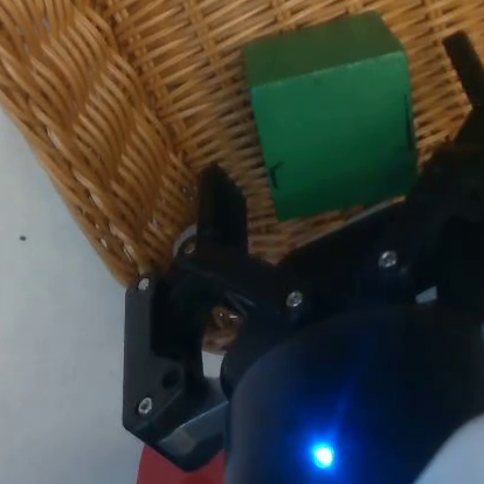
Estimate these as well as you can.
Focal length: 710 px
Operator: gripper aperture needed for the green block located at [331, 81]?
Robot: The green block located at [331, 81]: about 4.9 centimeters.
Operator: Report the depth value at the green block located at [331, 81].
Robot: The green block located at [331, 81] sits about 22.1 centimeters away.
